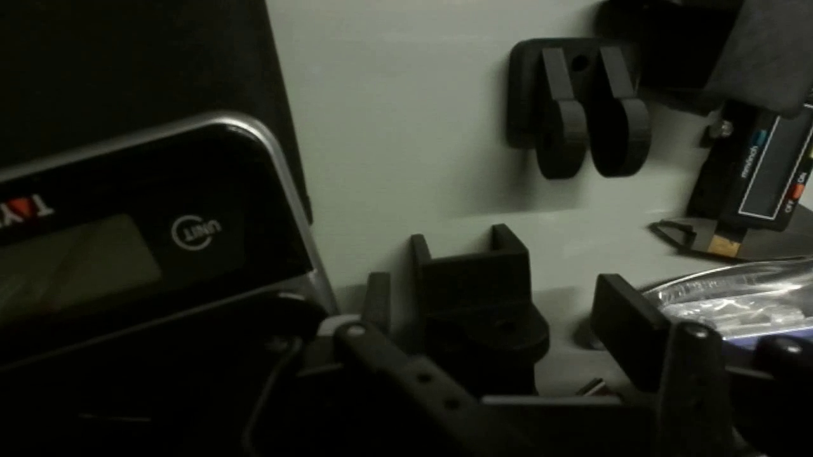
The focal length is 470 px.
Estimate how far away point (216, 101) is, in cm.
12.9
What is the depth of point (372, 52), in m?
0.15
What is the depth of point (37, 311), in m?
0.13
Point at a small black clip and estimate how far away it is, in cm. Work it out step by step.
Location: (577, 110)
Endpoints: (507, 108), (646, 108)
Span in pixels = 646 - 507 = 139 px
Real span ≈ 4.1 cm
Distance from the camera = focal length × real span / span in pixels = 470 × 4.1 / 139 = 13.9 cm
